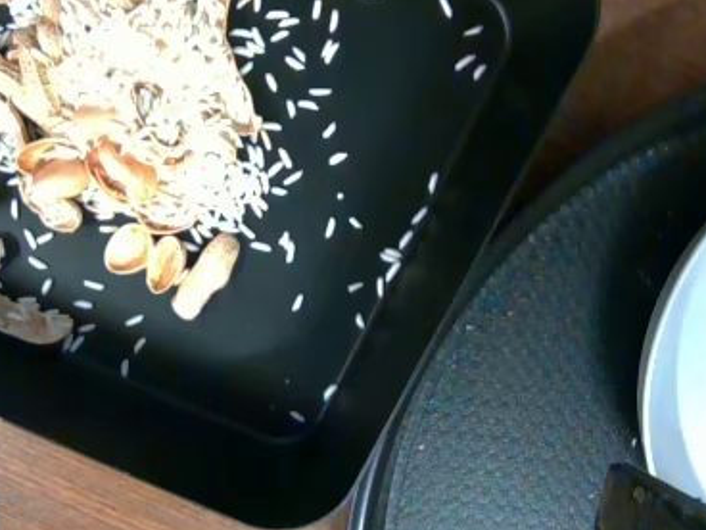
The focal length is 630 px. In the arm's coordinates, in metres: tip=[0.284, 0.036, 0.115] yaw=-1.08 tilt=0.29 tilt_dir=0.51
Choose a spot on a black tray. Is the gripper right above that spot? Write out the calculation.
Black tray: pixel (219, 423)
Where the gripper would land: (299, 322)
Gap right in the image ≈ -0.027 m
Gap up in the image ≈ -0.036 m
Image right, in the arm's axes = (cos(yaw), sin(yaw)) = (cos(-1.08), sin(-1.08)) = (0.471, -0.882)
Image up, in the arm's axes = (-sin(yaw), cos(yaw)) = (0.882, 0.471)
Move = gap right × image right + gap up × image up = -0.027 × (0.471, -0.882) + (-0.036) × (0.882, 0.471) = (-0.044, 0.007) m
Goal = tip + move = (0.284, 0.036) + (-0.044, 0.007) = (0.240, 0.043) m
Distance to move = √((-0.044)² + 0.007²) = 0.045 m
Lined up (within 0.02 m)? 0.045 ≥ 0.02, so no
